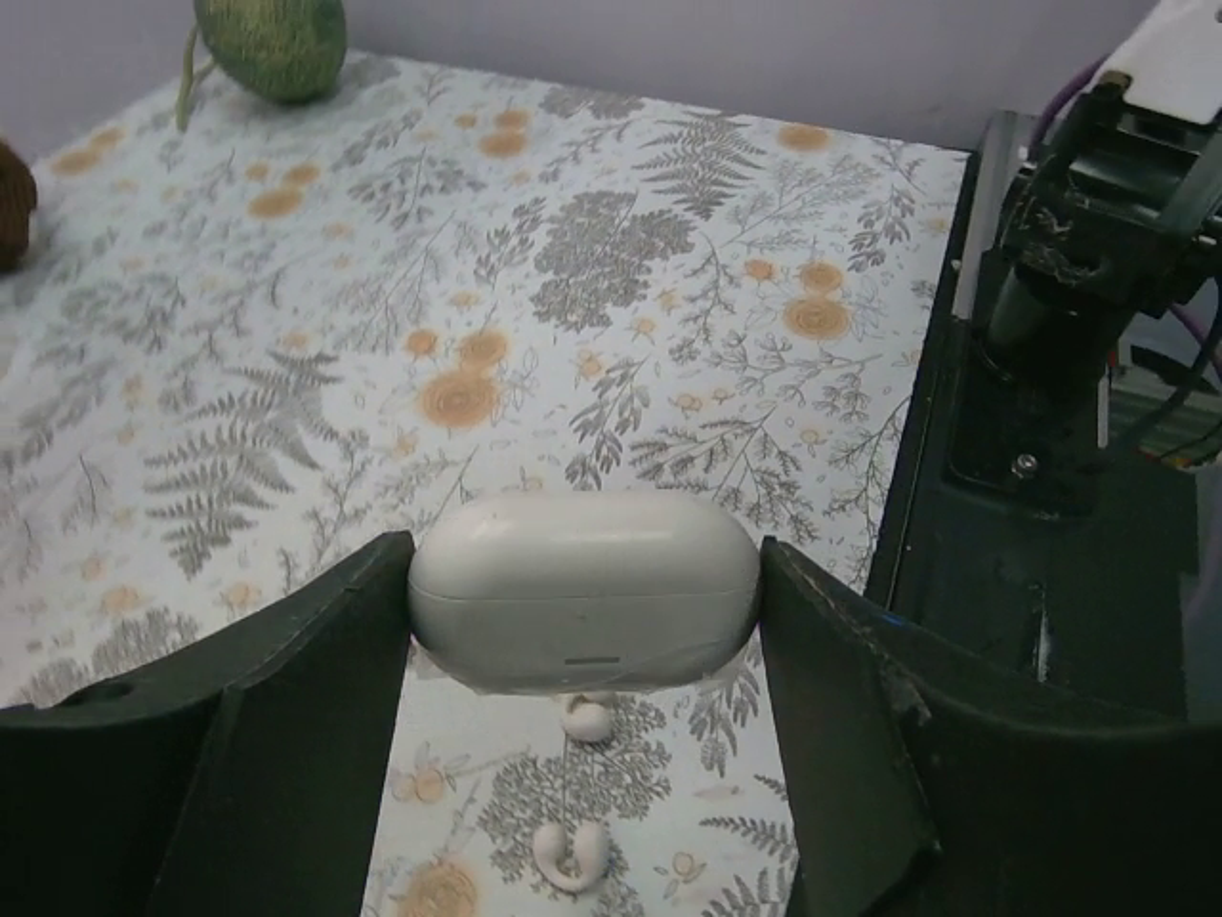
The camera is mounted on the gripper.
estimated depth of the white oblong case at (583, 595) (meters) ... 0.131
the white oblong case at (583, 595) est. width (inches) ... 1.4
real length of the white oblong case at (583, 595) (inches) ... 2.5
